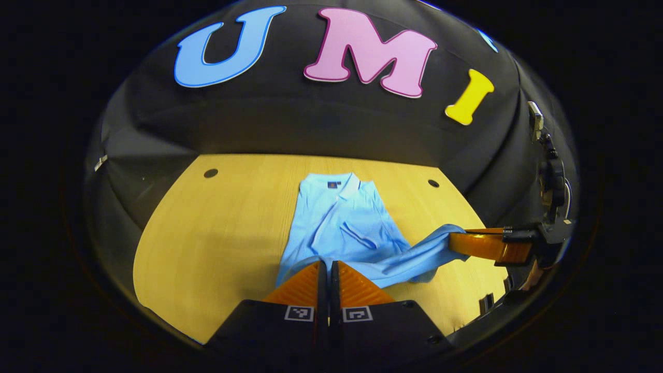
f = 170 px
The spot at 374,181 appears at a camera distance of 52.6 centimetres.
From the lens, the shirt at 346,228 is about 35.8 centimetres away.
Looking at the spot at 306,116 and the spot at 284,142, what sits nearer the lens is the spot at 306,116.
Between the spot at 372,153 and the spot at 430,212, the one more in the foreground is the spot at 430,212.
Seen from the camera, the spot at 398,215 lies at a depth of 41.7 centimetres.
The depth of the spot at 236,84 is 30.5 centimetres.
